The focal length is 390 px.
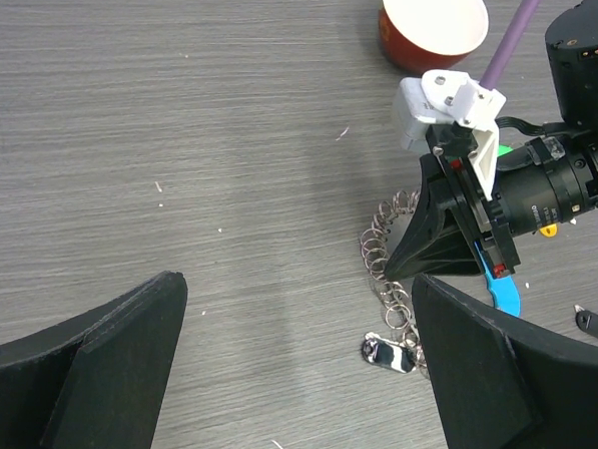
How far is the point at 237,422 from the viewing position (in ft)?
0.990

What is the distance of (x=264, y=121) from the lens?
39.0 cm

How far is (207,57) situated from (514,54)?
371 mm

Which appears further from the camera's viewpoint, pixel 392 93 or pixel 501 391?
pixel 392 93

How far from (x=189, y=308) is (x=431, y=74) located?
24.6 cm

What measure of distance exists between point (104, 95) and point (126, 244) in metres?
0.146

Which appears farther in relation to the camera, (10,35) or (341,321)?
(10,35)

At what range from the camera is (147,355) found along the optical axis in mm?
112

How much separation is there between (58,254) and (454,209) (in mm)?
302

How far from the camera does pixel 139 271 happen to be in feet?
1.066

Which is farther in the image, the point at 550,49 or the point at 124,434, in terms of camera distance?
the point at 550,49

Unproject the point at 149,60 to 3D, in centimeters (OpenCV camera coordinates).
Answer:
(-14.6, -16.1, 38.9)

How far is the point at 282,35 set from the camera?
42.8 centimetres

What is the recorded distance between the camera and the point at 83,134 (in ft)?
1.160

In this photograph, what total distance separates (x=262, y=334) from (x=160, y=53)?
0.290m

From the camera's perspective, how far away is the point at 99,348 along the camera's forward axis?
8.6 centimetres

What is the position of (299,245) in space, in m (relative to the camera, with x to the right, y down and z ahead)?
(0.000, 0.019, 0.356)

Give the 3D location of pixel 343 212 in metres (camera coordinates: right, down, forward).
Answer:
(0.042, -0.011, 0.374)

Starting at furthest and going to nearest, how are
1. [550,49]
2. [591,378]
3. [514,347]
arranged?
[550,49] > [514,347] > [591,378]

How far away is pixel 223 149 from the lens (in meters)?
0.373

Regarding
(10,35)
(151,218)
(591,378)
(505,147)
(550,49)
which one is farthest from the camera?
(505,147)

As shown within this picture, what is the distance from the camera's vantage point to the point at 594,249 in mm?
412

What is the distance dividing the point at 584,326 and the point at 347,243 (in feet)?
0.831
